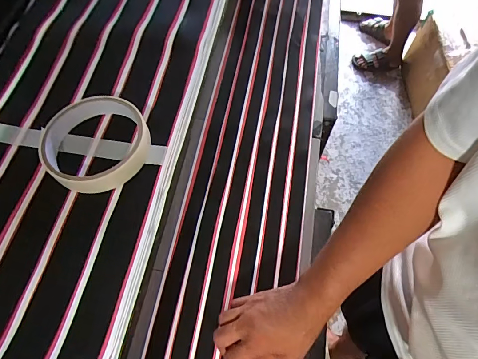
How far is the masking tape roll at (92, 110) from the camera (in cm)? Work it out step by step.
Edges: (39, 144), (151, 144)
Physical size ≈ 9.4 cm
Size in pixels = 151 - 39 = 112 px
Focal length ≈ 340 px
Distance from the camera = focal length × physical size / size in pixels = 340 × 9.4 / 112 = 28.5 cm
